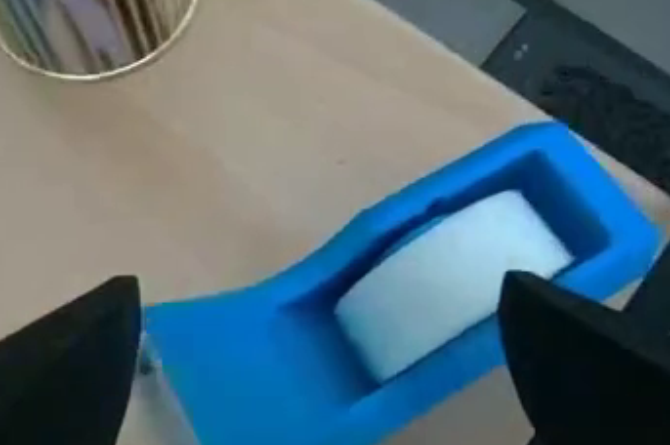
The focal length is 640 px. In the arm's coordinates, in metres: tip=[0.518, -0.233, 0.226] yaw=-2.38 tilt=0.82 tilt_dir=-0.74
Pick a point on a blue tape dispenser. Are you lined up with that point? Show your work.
Blue tape dispenser: at (413, 313)
Going straight down, the gripper lands at: (317, 344)
Gap right in the image ≈ 0.019 m
Gap up in the image ≈ 0.001 m
Image right, in the arm's axes = (cos(yaw), sin(yaw)) = (cos(-2.38), sin(-2.38)) = (-0.724, -0.690)
Image up, in the arm's axes = (-sin(yaw), cos(yaw)) = (0.690, -0.724)
Move = gap right × image right + gap up × image up = 0.019 × (-0.724, -0.690) + 0.001 × (0.690, -0.724) = (-0.013, -0.014) m
Target = tip + move = (0.518, -0.233) + (-0.013, -0.014) = (0.505, -0.247) m
Length of the move = √((-0.013)² + (-0.014)²) = 0.019 m
Lined up (within 0.02 m)? 0.019 < 0.02, so yes
